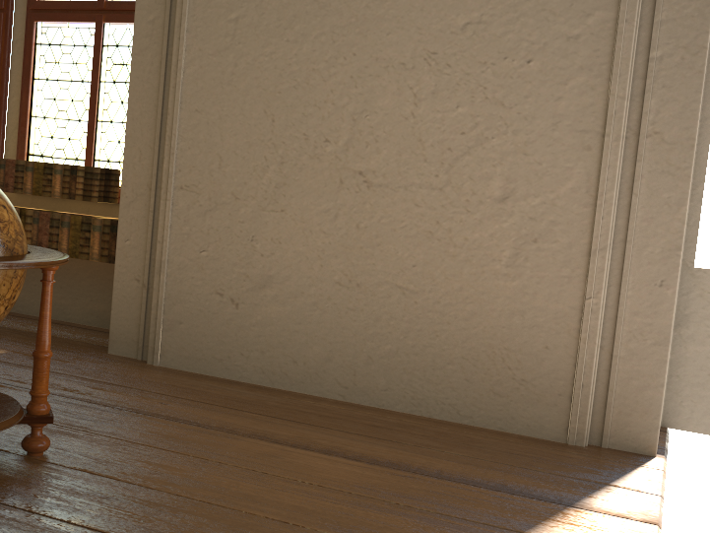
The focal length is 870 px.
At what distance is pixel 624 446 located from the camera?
5.43 metres

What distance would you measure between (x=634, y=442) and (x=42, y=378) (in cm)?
349

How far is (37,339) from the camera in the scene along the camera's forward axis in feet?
13.5

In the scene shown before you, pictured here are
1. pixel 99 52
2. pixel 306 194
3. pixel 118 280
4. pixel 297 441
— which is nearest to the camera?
pixel 297 441

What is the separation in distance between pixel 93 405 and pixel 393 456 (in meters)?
1.83

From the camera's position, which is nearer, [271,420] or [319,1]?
[271,420]

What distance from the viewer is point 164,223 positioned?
6.42 m

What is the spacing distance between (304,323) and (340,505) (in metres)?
2.24

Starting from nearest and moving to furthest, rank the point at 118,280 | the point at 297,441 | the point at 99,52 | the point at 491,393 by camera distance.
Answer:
the point at 297,441 < the point at 491,393 < the point at 118,280 < the point at 99,52

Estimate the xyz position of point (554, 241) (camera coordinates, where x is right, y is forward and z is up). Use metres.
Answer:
(1.24, 5.45, 0.15)

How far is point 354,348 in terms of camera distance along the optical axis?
5.94 m

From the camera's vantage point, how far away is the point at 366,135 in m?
5.86

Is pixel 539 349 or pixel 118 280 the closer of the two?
pixel 539 349

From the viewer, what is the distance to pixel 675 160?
528cm

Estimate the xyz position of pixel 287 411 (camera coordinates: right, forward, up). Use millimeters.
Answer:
(-433, 5541, -920)

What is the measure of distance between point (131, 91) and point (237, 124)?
1014mm

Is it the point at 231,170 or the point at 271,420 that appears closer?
the point at 271,420

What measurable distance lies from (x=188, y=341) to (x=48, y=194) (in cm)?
195

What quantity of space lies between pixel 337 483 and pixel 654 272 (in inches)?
95.0

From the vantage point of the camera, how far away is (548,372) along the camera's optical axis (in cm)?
549

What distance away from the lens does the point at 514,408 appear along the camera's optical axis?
5.57 meters

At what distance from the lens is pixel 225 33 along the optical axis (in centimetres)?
620

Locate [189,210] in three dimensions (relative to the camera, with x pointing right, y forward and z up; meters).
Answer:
(-1.21, 6.35, 0.41)
